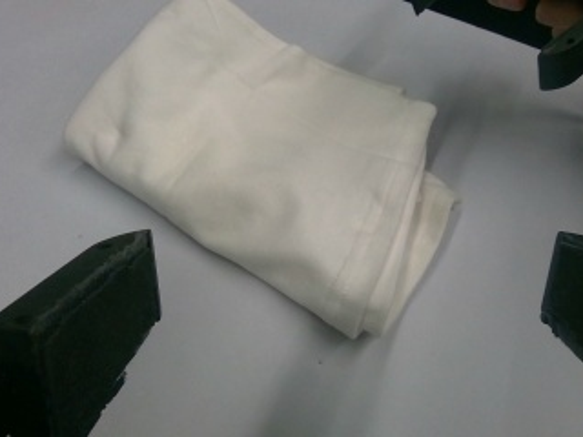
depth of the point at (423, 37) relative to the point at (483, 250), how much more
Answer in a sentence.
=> The extra depth of the point at (423, 37) over the point at (483, 250) is 14.8 centimeters.
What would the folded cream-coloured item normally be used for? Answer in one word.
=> Wiping
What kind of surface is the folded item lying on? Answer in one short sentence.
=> It is lying on a smooth, plain, light grey surface.
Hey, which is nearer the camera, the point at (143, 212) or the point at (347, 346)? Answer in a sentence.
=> Checking the point at (143, 212) against the point at (347, 346), the one with less depth is the point at (347, 346).
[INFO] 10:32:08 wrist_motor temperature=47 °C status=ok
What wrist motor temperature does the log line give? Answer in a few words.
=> 47 °C
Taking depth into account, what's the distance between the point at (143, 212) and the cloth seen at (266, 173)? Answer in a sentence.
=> The distance from the point at (143, 212) to the cloth seen at (266, 173) is 6.7 centimeters.
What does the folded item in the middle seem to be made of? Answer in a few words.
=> Soft woven or knitted fabric
